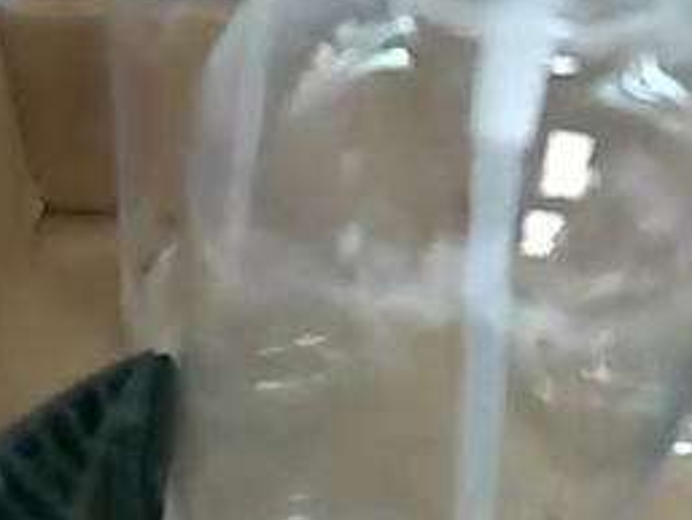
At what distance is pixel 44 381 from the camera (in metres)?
0.172

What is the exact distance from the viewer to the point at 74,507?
10.1 centimetres

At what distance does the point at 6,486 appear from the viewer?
101mm

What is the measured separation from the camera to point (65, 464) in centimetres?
10.5

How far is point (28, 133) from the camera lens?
0.182 m

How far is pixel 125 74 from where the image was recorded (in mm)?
175

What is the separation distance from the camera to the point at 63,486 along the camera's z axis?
0.103 meters
